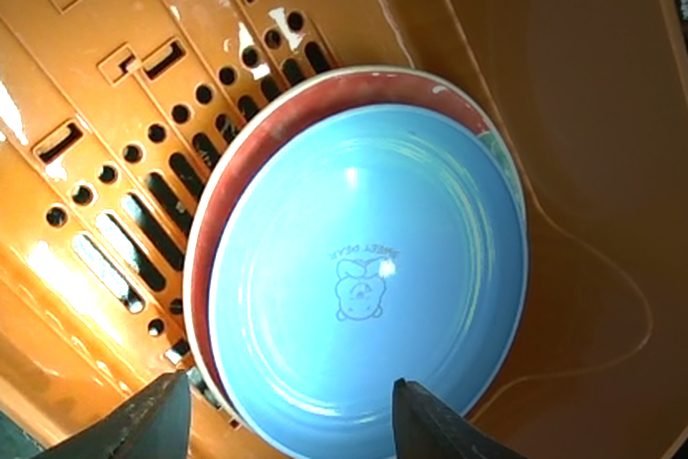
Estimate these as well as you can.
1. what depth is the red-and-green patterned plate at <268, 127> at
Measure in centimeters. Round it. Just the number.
31
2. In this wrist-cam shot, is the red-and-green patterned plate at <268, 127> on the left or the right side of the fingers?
left
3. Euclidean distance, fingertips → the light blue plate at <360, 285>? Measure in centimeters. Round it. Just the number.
22
